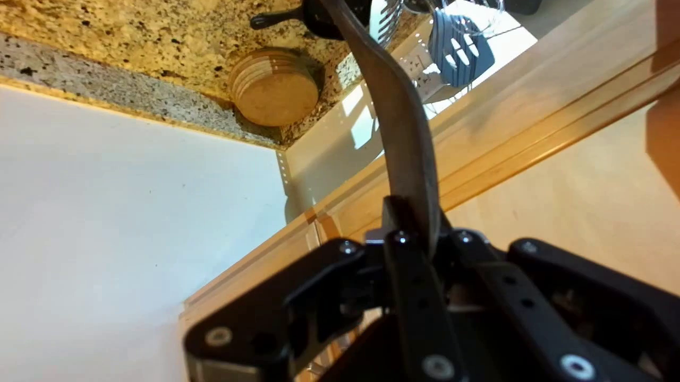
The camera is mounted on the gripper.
1. Please report the distance between the lens and the spot at (125, 275). Tell me briefly.
About 60.6 cm.
2. Checking: how far is the spot at (170, 259) from the spatula near (399, 119)? Answer in a sentence.
My estimate is 61.8 cm.
3. Work out how far the spatula near (399, 119) is from the camera's viewpoint. Answer in a sentence.
It's roughly 15.4 cm from the lens.
4. How far does the spot at (248, 157) lie from the point of view of this shot? Tell me briefly.
About 90.6 cm from the camera.
5. How far does the spot at (90, 297) lie from the point of view of this shot? Answer in a sentence.
I'd say 55.9 cm.
6. Give an estimate of the distance between the spot at (305, 186) and the spot at (125, 275). Tell me briefly.
roughly 42.1 cm
